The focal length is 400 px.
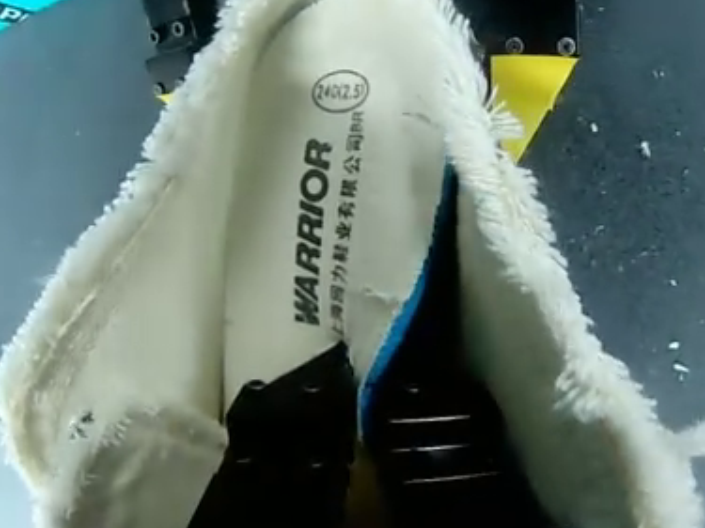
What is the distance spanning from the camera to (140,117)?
148mm

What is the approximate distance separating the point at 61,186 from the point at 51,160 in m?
0.020

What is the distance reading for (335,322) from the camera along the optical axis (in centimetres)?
10.4

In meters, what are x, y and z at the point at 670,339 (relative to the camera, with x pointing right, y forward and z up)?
(0.106, 0.102, -0.030)

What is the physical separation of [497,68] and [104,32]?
0.652 feet

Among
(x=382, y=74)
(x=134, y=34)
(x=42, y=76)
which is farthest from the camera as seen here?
(x=42, y=76)

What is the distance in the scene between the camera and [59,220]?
172 millimetres

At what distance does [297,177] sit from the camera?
10.3 centimetres

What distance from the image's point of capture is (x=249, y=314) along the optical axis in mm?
108

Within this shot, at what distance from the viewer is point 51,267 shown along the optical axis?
0.178m

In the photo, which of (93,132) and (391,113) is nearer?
(391,113)

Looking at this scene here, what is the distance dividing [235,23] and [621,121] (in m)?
0.118

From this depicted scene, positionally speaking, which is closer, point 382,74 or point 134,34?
point 382,74

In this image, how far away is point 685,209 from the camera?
0.314 ft

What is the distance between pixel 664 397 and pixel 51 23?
37.6cm

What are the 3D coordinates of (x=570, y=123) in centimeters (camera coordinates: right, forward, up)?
(6.8, 10.4, 4.1)

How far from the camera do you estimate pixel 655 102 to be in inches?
3.69

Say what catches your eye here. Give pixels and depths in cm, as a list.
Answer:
- cream printed insole [311,217]: 10.3 cm
